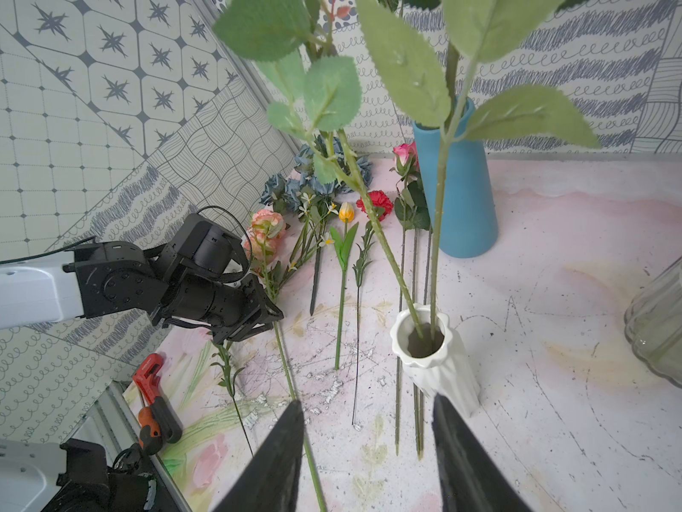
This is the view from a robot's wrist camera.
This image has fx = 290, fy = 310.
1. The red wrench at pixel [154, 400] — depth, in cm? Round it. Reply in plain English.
From where the picture was taken, the red wrench at pixel [154, 400] is about 58 centimeters away.
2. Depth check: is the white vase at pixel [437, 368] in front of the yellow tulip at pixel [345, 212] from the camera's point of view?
yes
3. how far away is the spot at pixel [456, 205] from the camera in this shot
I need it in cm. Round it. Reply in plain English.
From where the picture was taken, the spot at pixel [456, 205] is about 37 centimeters away.
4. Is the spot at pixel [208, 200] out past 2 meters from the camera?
no
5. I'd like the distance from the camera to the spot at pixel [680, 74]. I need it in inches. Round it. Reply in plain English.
Looking through the camera, the spot at pixel [680, 74] is about 13 inches away.
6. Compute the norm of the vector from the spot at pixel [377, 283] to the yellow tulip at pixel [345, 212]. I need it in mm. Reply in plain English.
The actual distance between the spot at pixel [377, 283] and the yellow tulip at pixel [345, 212] is close to 176 millimeters.
